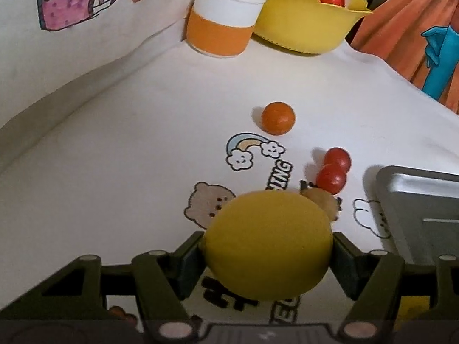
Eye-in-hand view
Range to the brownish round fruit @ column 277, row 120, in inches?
10.6 in

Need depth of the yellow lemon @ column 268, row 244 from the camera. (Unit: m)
0.125 m

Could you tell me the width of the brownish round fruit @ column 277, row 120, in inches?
1.2 in

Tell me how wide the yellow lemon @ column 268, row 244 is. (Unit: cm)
5.4 cm

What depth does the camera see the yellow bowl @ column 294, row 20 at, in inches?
14.8 in

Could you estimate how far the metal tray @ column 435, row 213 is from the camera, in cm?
27.5 cm

